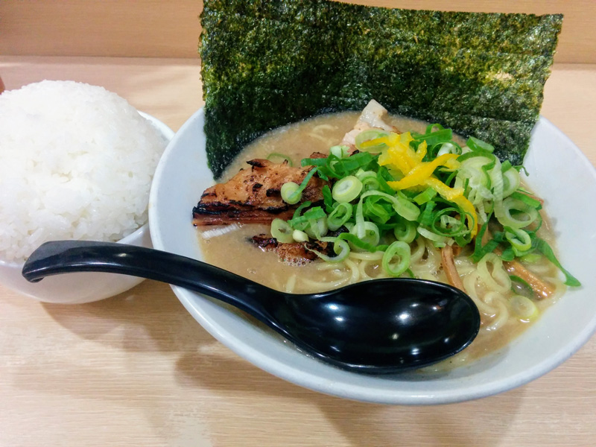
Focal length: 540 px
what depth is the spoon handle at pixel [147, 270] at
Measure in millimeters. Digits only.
195
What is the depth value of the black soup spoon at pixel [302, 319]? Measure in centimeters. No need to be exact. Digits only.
20
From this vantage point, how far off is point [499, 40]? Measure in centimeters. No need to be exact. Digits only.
28
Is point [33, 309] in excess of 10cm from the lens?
yes
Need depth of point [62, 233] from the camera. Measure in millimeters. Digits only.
230
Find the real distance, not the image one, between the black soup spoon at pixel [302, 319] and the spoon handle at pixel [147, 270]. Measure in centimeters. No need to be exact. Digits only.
6
